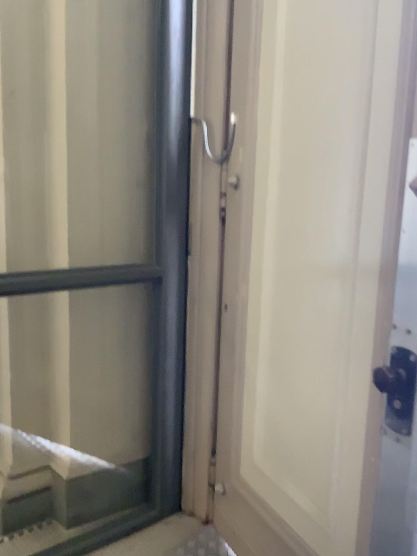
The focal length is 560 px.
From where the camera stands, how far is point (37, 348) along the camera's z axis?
2.45m

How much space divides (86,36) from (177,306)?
3.72 feet

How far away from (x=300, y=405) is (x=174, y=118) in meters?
1.22

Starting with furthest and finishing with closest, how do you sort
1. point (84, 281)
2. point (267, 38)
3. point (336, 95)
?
point (84, 281)
point (267, 38)
point (336, 95)

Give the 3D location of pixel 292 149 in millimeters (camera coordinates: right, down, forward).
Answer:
(273, -413, 1805)

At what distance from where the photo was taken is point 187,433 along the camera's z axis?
2.54 m

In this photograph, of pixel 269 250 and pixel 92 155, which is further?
pixel 92 155

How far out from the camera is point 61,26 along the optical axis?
219 centimetres

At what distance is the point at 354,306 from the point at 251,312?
549 mm

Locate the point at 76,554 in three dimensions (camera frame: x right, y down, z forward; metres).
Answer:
(-0.53, 1.11, 2.23)

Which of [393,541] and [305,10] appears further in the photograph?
[305,10]

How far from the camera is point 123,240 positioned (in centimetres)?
244

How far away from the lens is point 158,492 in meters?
2.53

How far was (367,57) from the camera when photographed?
1459 mm

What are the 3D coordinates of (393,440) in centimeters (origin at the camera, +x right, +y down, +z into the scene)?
(47, 41, 141)

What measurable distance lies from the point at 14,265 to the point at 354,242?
1.44 meters

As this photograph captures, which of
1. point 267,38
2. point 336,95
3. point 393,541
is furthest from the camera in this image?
point 267,38

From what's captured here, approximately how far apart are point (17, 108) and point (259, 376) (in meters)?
1.43

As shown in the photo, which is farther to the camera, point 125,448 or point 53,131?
point 125,448

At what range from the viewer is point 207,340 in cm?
239

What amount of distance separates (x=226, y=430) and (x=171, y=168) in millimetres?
1103

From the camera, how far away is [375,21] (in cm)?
143

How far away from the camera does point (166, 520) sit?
250 centimetres
